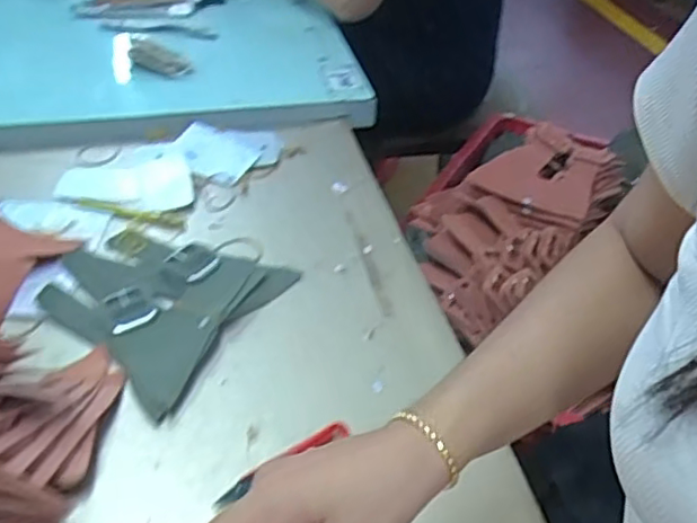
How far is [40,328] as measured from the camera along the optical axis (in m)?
0.560

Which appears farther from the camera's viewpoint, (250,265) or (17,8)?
(17,8)

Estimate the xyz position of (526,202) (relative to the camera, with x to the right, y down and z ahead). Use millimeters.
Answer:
(219, -73, 836)

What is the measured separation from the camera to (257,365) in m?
0.541

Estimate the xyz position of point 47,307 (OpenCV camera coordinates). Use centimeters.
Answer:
(-24.9, 3.8, 57.7)

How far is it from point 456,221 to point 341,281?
288 millimetres

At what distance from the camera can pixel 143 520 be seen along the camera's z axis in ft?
1.456

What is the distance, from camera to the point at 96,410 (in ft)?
1.597

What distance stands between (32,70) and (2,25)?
13.6cm

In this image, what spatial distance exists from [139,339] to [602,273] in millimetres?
354

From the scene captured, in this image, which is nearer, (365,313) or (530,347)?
(530,347)

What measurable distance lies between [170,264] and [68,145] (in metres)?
0.236

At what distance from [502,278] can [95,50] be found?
31.85 inches

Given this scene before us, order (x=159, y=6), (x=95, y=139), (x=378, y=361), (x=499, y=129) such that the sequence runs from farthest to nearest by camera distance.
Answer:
(x=499, y=129) > (x=159, y=6) > (x=95, y=139) > (x=378, y=361)

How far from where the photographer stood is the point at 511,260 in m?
0.782

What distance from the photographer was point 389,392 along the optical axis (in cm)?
52.7

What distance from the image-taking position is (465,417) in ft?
1.146

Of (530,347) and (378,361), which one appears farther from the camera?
(378,361)

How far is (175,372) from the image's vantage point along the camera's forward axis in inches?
20.81

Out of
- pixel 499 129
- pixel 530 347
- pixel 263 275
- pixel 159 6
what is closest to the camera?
pixel 530 347

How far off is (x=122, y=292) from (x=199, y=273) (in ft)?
0.213

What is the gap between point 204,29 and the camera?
0.940 metres

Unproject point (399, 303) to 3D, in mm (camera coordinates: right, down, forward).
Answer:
(45, 37, 598)
